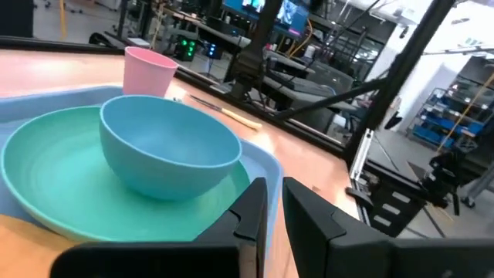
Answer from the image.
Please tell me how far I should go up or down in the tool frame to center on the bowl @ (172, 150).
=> You'd move 64 mm down.
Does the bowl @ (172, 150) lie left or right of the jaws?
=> My answer: left.
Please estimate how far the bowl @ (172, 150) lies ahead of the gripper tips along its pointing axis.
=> 200 mm or so.
